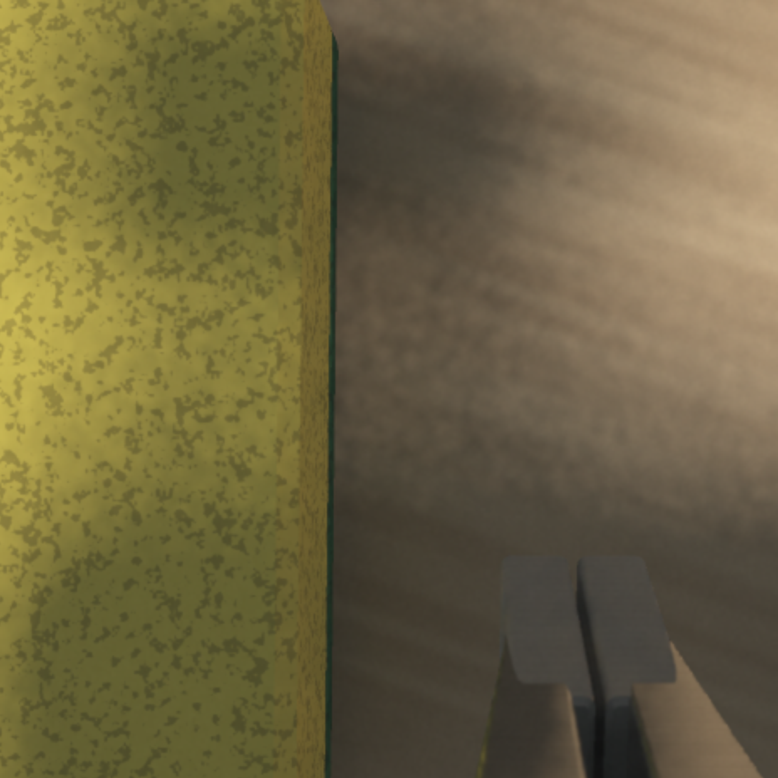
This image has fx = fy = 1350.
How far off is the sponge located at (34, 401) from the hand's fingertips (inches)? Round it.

About 2 in.

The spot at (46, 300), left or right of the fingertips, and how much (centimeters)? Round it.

5 cm left to line up with the spot at (46, 300).

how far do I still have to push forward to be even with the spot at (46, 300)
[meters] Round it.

Around 0.02 m to go.

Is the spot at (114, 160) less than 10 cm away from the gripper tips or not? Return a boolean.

True

